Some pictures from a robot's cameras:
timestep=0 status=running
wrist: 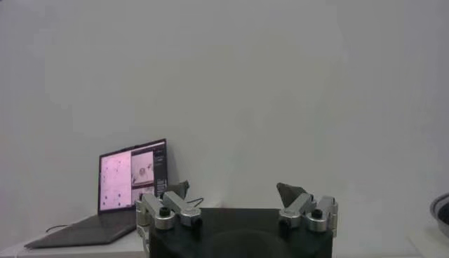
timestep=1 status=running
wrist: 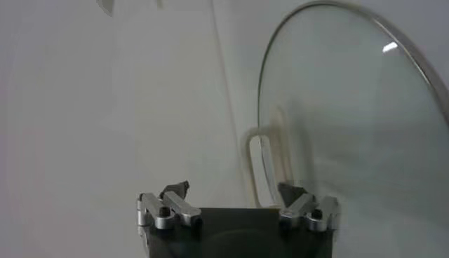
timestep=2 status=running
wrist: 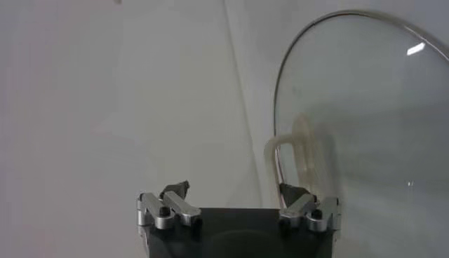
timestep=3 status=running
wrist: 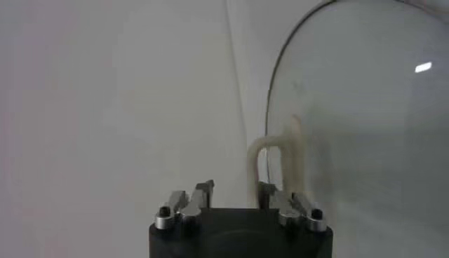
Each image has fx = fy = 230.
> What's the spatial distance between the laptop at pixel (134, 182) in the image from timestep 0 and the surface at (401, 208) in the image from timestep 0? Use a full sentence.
The vector from the laptop at pixel (134, 182) in the image from timestep 0 to the surface at (401, 208) in the image from timestep 0 has a length of 87.5 cm.
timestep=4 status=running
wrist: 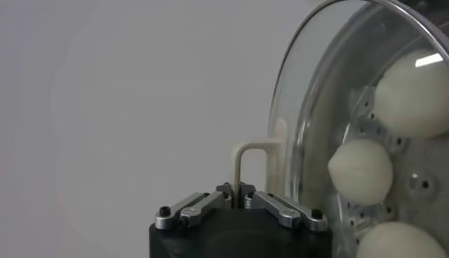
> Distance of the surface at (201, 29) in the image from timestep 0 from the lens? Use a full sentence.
Measured from the camera, the surface at (201, 29) in the image from timestep 0 is 85.5 cm away.
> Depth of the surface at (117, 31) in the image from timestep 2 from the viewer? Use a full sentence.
The depth of the surface at (117, 31) in the image from timestep 2 is 53.9 cm.
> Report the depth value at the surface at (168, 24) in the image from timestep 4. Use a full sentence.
The camera's distance to the surface at (168, 24) in the image from timestep 4 comes out to 54.1 cm.
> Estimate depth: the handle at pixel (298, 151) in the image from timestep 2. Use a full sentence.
The z-distance from the camera to the handle at pixel (298, 151) in the image from timestep 2 is 31.2 cm.
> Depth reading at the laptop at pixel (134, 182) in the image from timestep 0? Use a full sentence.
The depth at the laptop at pixel (134, 182) in the image from timestep 0 is 90.0 cm.
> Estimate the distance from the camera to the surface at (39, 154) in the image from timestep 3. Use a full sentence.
The depth of the surface at (39, 154) in the image from timestep 3 is 48.4 cm.
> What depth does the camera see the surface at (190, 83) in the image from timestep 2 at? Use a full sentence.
Relative to the camera, the surface at (190, 83) in the image from timestep 2 sits at a depth of 55.2 cm.
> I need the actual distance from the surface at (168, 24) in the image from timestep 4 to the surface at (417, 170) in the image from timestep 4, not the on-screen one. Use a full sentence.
Measured in 3D, the distance from the surface at (168, 24) in the image from timestep 4 to the surface at (417, 170) in the image from timestep 4 is 53.6 cm.
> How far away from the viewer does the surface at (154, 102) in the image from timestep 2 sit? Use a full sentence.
The distance from the camera to the surface at (154, 102) in the image from timestep 2 is 54.4 cm.
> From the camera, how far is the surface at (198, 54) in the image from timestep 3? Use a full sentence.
From the lens, the surface at (198, 54) in the image from timestep 3 is about 51.5 cm away.
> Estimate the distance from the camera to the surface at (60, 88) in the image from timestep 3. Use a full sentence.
In camera coordinates, the surface at (60, 88) in the image from timestep 3 has a depth of 48.9 cm.
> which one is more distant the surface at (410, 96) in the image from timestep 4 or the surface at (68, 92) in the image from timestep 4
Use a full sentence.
Of the surface at (410, 96) in the image from timestep 4 and the surface at (68, 92) in the image from timestep 4, the one with the larger depth is the surface at (68, 92) in the image from timestep 4.
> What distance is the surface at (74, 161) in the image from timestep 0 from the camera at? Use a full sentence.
The depth of the surface at (74, 161) in the image from timestep 0 is 110.2 cm.
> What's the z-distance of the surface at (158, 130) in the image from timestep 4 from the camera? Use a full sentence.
The distance from the camera to the surface at (158, 130) in the image from timestep 4 is 55.7 cm.
